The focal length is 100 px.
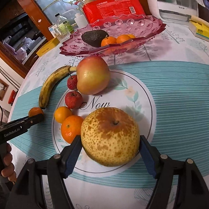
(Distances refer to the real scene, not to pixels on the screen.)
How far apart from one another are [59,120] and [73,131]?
0.161ft

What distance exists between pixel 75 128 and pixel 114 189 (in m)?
0.104

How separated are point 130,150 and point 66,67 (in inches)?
9.48

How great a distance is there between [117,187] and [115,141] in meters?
0.087

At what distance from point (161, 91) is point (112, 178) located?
15.4 centimetres

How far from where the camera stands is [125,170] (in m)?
0.109

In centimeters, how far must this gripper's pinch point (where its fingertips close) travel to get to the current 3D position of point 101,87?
7.6

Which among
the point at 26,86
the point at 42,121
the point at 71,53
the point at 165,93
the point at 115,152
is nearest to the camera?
the point at 115,152

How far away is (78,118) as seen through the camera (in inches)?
5.48

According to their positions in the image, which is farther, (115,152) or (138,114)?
(138,114)

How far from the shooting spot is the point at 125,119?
0.099 metres

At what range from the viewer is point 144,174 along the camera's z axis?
0.319ft

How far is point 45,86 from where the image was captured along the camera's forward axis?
0.221 meters

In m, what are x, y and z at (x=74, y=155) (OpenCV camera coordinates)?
(-0.031, 0.050, 0.086)

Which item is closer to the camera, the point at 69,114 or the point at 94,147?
the point at 94,147

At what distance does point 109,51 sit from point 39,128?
232 millimetres

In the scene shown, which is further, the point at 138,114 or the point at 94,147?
the point at 138,114

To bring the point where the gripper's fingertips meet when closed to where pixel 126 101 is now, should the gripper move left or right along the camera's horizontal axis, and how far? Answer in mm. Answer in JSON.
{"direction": "right", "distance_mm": 28}

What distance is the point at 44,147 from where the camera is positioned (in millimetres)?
172

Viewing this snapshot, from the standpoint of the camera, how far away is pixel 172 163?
0.185 feet

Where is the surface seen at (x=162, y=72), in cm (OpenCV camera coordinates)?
(10.9, -6.2, 15.7)

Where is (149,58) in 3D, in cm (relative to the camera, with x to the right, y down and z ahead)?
(9.7, -10.4, 18.4)

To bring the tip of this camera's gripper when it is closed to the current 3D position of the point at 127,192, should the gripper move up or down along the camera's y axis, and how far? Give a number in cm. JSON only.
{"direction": "down", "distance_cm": 7.6}

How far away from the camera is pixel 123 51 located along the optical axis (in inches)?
6.60

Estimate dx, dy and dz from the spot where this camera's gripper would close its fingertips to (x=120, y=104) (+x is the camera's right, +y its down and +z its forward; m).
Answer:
(0.018, -0.045, 0.031)

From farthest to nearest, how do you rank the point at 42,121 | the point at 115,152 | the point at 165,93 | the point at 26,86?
1. the point at 26,86
2. the point at 42,121
3. the point at 165,93
4. the point at 115,152

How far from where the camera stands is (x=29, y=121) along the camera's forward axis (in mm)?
150
